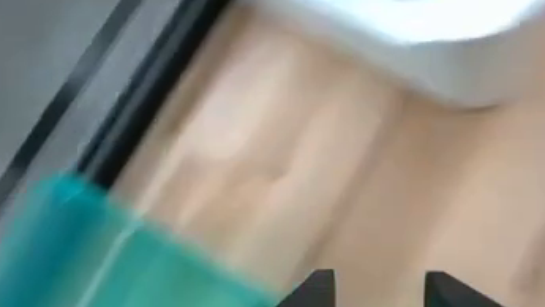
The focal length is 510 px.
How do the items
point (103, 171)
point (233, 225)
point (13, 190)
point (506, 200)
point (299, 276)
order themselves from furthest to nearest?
point (13, 190) → point (103, 171) → point (233, 225) → point (299, 276) → point (506, 200)

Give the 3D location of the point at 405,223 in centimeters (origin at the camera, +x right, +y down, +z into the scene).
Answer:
(6.6, 3.5, 24.6)

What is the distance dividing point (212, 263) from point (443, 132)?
14.2 centimetres

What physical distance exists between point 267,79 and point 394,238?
0.122 m

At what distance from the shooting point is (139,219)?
1.023 feet

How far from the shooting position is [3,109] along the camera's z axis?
169.6 centimetres

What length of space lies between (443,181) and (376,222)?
0.039 metres

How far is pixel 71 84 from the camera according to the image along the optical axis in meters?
1.605

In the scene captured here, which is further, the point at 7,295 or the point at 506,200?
the point at 7,295

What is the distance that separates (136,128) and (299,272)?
0.451ft

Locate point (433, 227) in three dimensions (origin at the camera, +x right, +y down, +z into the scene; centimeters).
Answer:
(7.9, 3.6, 24.0)

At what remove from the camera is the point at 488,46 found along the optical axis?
186mm

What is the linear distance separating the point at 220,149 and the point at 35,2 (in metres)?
1.735

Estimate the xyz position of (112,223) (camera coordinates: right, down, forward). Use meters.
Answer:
(-0.093, 0.042, 0.312)

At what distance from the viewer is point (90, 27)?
1.666 metres

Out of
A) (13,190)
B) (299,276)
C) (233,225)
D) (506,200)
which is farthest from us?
(13,190)

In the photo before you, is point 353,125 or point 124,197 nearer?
point 353,125

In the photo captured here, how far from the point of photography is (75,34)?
1687 millimetres

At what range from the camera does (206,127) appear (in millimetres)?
314

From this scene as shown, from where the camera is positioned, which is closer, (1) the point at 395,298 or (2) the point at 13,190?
(1) the point at 395,298

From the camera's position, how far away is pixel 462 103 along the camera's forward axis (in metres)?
0.246

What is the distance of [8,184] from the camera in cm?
158.3

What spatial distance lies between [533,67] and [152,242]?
0.227m
